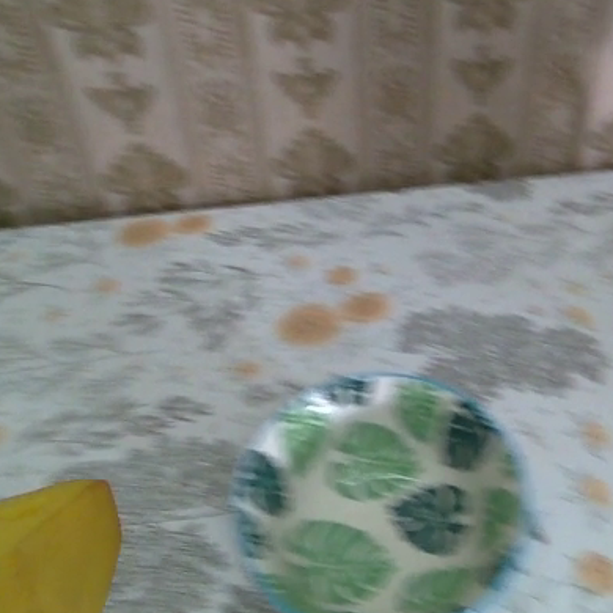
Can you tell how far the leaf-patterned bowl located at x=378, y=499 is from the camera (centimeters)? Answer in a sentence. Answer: From the look of it, the leaf-patterned bowl located at x=378, y=499 is 30 centimeters from the camera.
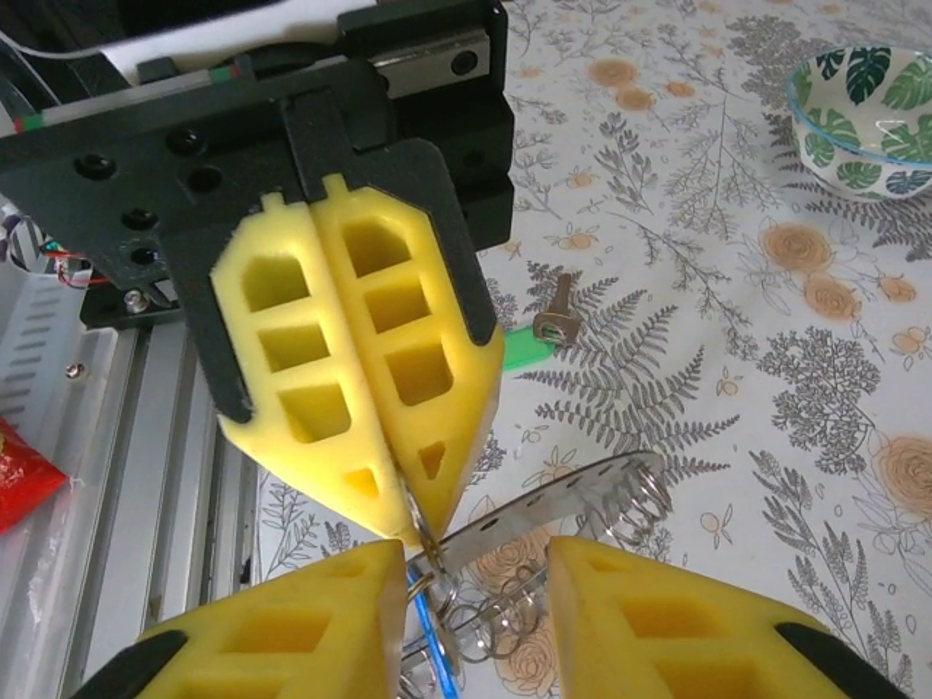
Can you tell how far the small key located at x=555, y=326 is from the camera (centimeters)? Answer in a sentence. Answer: From the look of it, the small key located at x=555, y=326 is 31 centimeters from the camera.
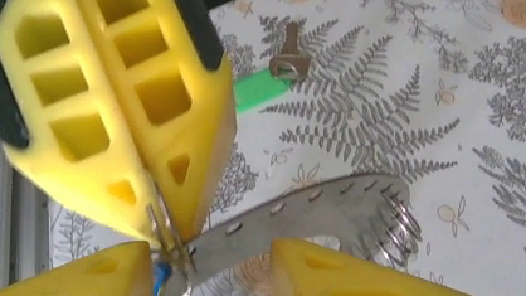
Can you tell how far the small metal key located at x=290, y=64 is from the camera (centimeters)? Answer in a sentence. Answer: From the look of it, the small metal key located at x=290, y=64 is 31 centimeters from the camera.
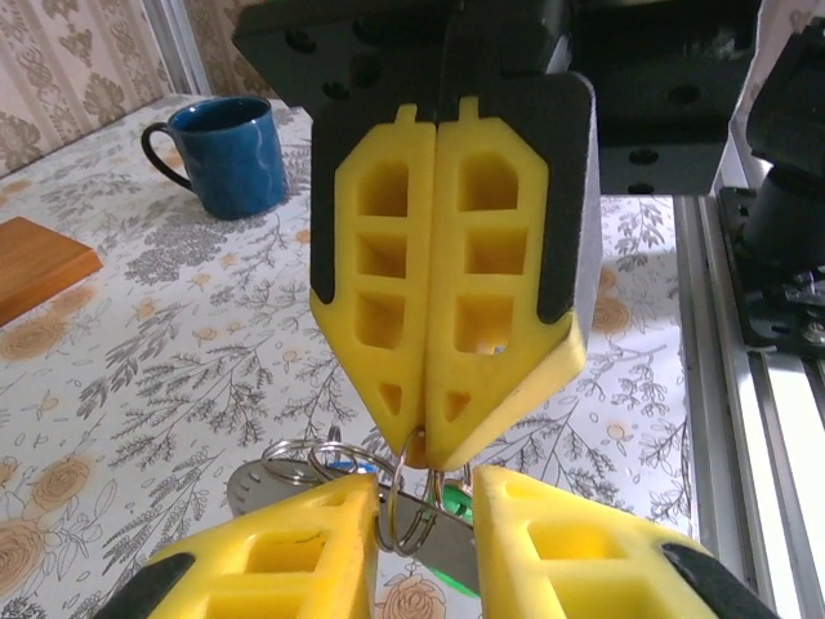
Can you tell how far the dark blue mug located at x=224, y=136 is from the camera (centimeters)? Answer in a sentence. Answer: From the look of it, the dark blue mug located at x=224, y=136 is 40 centimeters from the camera.
